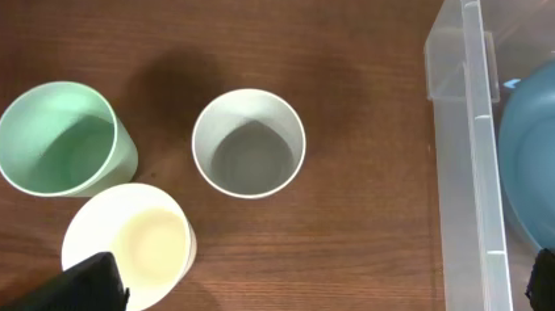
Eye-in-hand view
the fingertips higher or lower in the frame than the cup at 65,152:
lower
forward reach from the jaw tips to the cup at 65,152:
22.8 cm
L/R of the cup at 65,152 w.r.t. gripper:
left
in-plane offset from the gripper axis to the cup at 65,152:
21.6 cm left, 10.2 cm down
